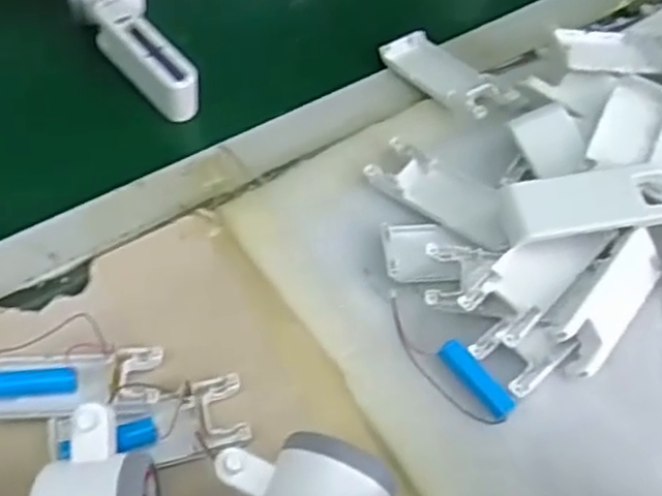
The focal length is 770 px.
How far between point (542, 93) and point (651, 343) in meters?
0.18

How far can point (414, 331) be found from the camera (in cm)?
46.1

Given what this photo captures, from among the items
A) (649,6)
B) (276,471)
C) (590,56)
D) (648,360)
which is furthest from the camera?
(649,6)

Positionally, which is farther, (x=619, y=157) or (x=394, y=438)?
(x=619, y=157)

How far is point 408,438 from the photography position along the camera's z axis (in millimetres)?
432

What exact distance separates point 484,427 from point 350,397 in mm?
75

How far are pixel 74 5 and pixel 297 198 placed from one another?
22.6cm

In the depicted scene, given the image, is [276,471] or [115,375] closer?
[276,471]

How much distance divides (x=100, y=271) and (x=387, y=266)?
17.6 cm

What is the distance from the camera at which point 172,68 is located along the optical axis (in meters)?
0.51

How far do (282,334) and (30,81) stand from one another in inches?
13.97

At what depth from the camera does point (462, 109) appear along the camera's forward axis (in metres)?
0.53

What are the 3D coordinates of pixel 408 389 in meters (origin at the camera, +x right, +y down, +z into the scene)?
(0.043, 0.080, 0.444)

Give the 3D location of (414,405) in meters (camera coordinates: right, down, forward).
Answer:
(0.046, 0.088, 0.440)

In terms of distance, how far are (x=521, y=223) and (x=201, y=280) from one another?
0.638ft

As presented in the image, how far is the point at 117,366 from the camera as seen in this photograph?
432 mm

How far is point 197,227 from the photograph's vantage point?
0.49m

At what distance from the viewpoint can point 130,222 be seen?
0.49 meters

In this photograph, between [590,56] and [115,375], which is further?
[590,56]

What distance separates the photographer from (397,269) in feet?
1.55

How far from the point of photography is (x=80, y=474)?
35.8 cm

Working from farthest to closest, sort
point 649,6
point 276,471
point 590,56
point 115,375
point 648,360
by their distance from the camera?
point 649,6
point 590,56
point 648,360
point 115,375
point 276,471

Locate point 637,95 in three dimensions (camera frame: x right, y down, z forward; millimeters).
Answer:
(194, -97, 505)
